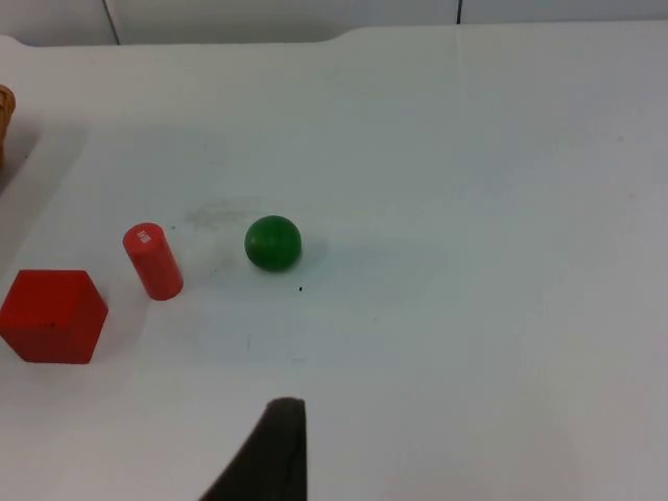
Prompt: In this picture, how far from the camera is the cylinder at pixel <153, 262>? Give it in millimetres. Use a full sentence.
Response: From the lens, the cylinder at pixel <153, 262> is about 459 millimeters away.

Prompt: what is distance of the ball at pixel <275, 242> to the camera
Give it in millimetres. Use a full sentence.
Response: Along the camera's viewing axis, the ball at pixel <275, 242> is 482 millimeters out.

Prompt: Depth reading at the cube at pixel <51, 317>? Give it in millimetres. Use a full sentence.
Response: The distance from the camera to the cube at pixel <51, 317> is 427 millimeters.

Prompt: the spot at <119, 468> or the spot at <98, 316> nearer to camera
Use a full sentence.
Response: Of the spot at <119, 468> and the spot at <98, 316>, nearest the camera position is the spot at <119, 468>.

